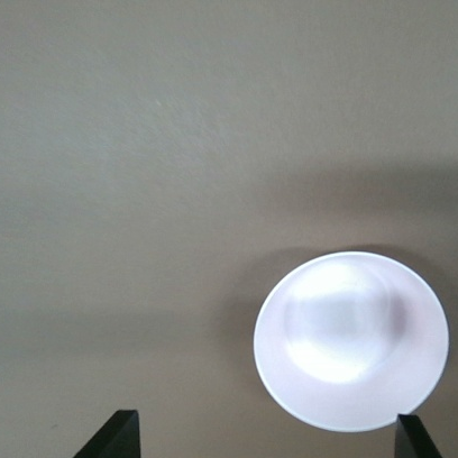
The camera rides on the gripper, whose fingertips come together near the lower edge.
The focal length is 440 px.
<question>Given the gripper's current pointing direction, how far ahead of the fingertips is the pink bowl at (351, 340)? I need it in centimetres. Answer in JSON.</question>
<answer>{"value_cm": 14.5}</answer>
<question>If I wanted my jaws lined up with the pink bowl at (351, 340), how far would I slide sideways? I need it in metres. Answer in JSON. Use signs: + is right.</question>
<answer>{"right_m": 0.050}</answer>
